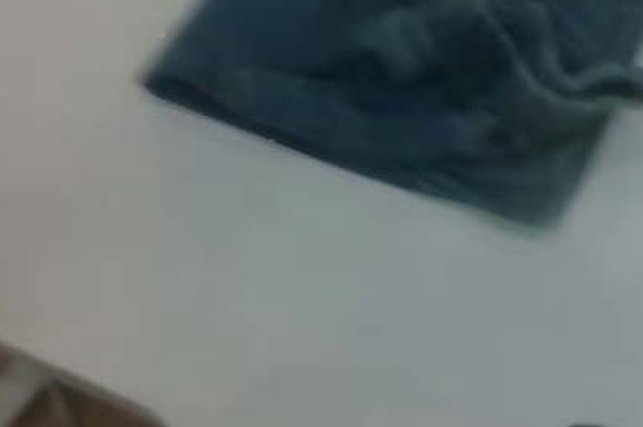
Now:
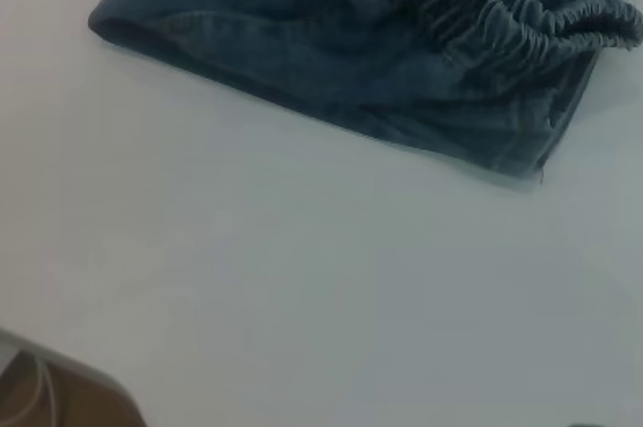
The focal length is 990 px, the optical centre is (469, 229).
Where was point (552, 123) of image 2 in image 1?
[568, 175]
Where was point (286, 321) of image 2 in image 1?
[319, 359]
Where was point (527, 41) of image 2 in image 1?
[547, 102]
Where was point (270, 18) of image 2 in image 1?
[309, 78]
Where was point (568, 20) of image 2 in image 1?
[586, 83]
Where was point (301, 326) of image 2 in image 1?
[333, 364]
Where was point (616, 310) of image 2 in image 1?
[628, 354]
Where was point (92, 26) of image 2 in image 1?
[143, 83]
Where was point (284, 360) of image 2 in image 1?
[317, 395]
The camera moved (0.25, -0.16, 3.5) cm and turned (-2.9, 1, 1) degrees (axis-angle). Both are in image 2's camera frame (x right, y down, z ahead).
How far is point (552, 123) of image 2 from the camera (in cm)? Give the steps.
In image 1: (568, 175)
Lens distortion: small
Corrected for the turn = (568, 175) rotated by (2.9, -1, -1) degrees = (550, 123)
Disparity in x = 550 - 552 = -2 px, too small to triangulate
Depth ~ 52.4 cm
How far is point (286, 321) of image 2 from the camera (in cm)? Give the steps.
In image 1: (319, 359)
Lens distortion: small
Corrected for the turn = (319, 359) rotated by (2.9, -1, -1) degrees = (304, 311)
Disparity in x = 304 - 286 = 18 px
Pixels from centre = 304 - 469 = -165 px
Depth = (focal length * move right - pixels from centre * move ahead) / disparity = (990 * 0.25 - (-165) * 3.5) / 18 = (247.5 - (-577.5)) / 18 = 825 / 18 = 45.8 cm
